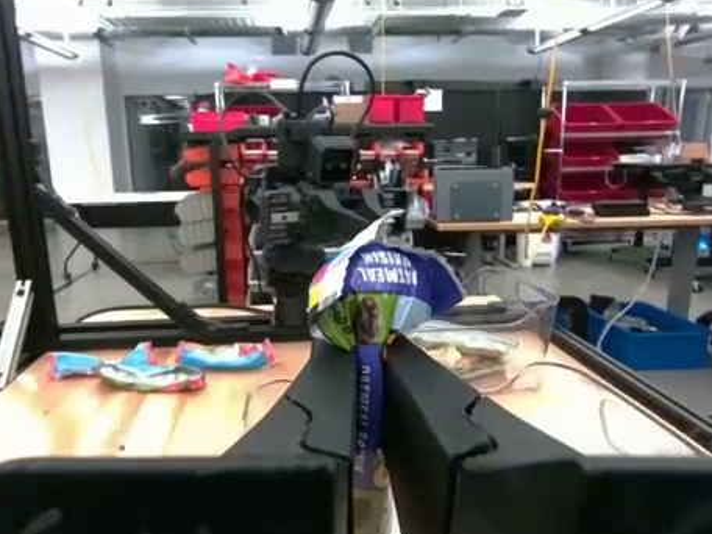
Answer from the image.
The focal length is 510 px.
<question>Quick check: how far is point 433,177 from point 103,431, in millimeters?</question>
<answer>roughly 1937mm</answer>
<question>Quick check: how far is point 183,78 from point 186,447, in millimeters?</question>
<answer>roughly 4880mm</answer>
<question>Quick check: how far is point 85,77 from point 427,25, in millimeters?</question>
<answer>roughly 3243mm</answer>
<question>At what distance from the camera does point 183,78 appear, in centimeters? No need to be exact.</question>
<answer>roughly 468cm</answer>
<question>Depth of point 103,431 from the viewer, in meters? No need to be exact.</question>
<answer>roughly 0.48m</answer>
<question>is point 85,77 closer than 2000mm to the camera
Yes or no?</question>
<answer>no</answer>
